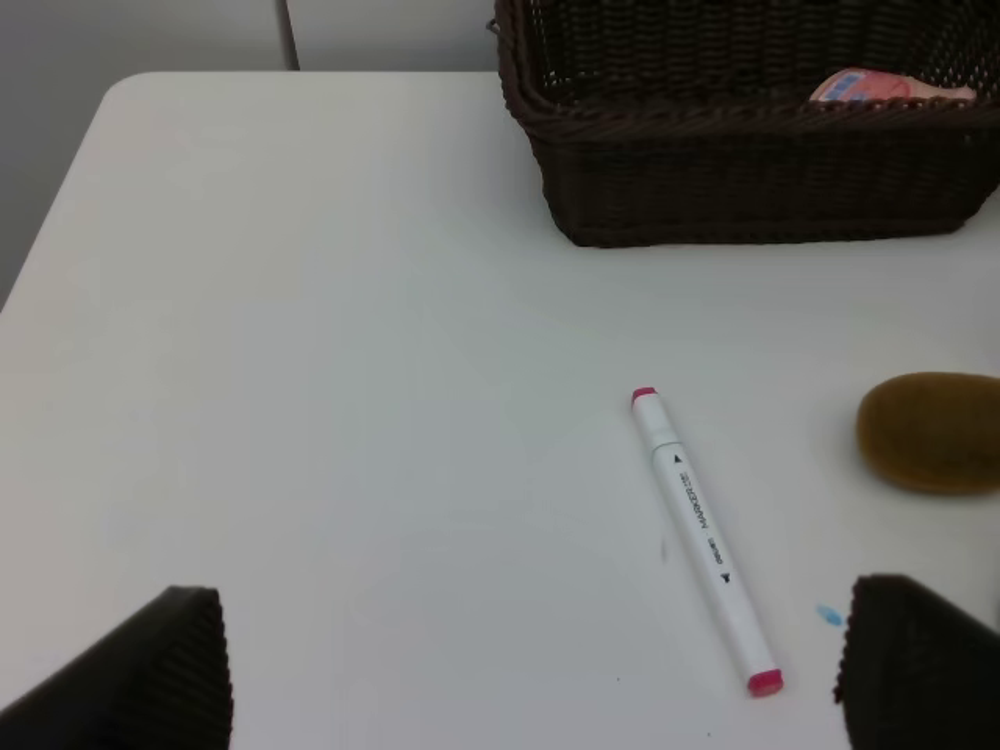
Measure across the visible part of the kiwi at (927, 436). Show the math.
True size ≈ 5.8 cm
Edges: (927, 372), (927, 492)
Size in pixels = 492 - 372 = 120 px
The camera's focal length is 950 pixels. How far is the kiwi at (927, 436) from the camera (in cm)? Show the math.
Depth = focal length × true size / size in pixels = 950 × 5.8 / 120 = 45.9 cm
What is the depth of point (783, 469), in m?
0.446
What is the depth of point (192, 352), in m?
0.499
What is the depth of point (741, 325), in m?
0.511
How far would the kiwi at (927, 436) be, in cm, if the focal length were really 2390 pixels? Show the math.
Depth = focal length × true size / size in pixels = 2390 × 5.8 / 120 = 115.5 cm
